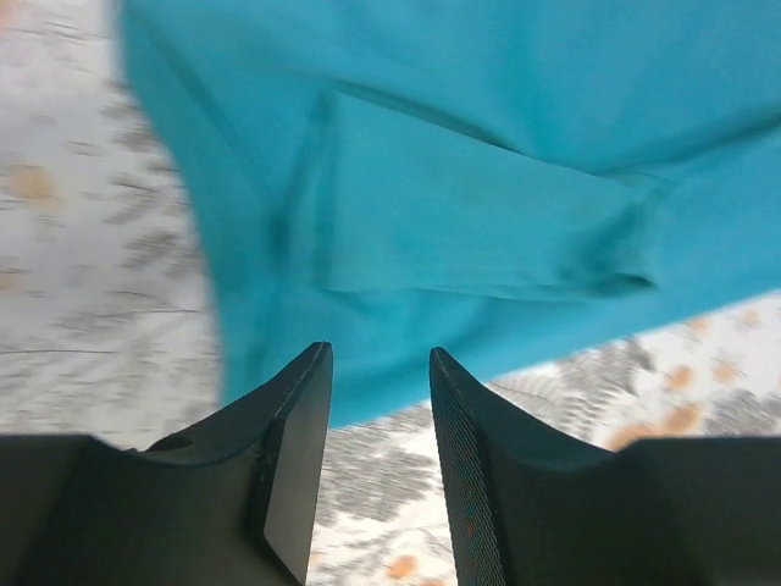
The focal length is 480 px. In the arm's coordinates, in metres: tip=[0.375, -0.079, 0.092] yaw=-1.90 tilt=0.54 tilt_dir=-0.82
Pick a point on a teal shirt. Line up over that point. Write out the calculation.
Teal shirt: pixel (514, 183)
Where the gripper would land: (333, 274)
Offset right in the image ~ 0.084 m
Offset up in the image ~ 0.037 m
Image right, in the arm's axes = (cos(yaw), sin(yaw)) = (cos(-1.90), sin(-1.90)) = (-0.323, -0.946)
Image up, in the arm's axes = (-sin(yaw), cos(yaw)) = (0.946, -0.323)
Move = offset right * image right + offset up * image up = 0.084 * (-0.323, -0.946) + 0.037 * (0.946, -0.323) = (0.008, -0.091) m
Goal = tip + move = (0.375, -0.079) + (0.008, -0.091) = (0.383, -0.170) m
Length of the move = sqrt(0.008**2 + (-0.091)**2) = 0.091 m
Lined up before moving (within 0.02 m)? 0.091 >= 0.02, so no
